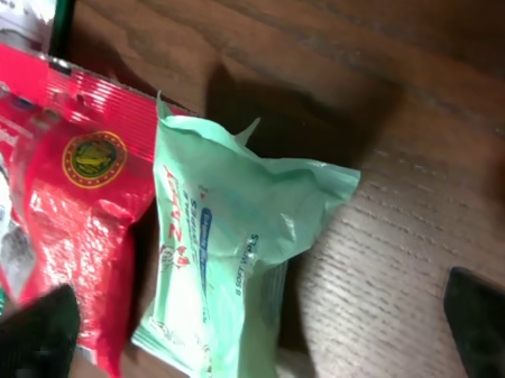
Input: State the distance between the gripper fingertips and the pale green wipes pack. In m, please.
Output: 0.031 m
